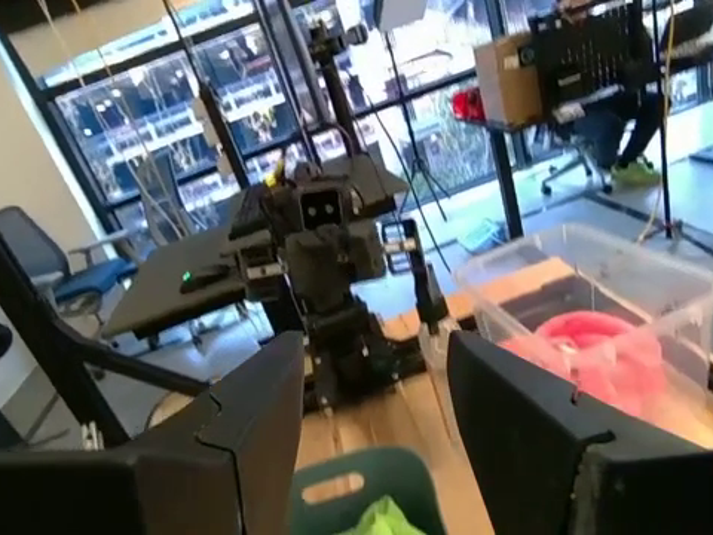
I need to line up with the green towel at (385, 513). How far sideways?
A) 2.8 centimeters to the right B) 2.8 centimeters to the left
A) 2.8 centimeters to the right
Measured only along the gripper's pointing direction, how far away from the fingertips is the green towel?
A) 20.1 centimeters B) 31.9 centimeters
A) 20.1 centimeters
Based on the wrist camera, what up or down move of the end effector aligns it with the green towel?
A) 27.2 centimeters up B) 27.2 centimeters down
B) 27.2 centimeters down
